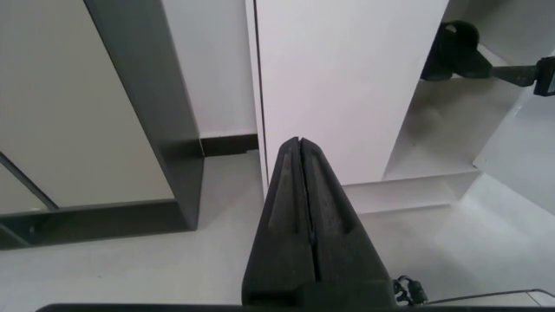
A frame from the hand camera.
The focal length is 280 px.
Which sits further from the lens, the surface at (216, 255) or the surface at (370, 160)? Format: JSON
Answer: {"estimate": "surface at (216, 255)"}
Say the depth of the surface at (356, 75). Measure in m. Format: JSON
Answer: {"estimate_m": 0.379}
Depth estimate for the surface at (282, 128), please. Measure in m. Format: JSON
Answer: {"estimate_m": 0.445}
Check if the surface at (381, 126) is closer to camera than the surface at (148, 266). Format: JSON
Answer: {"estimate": true}
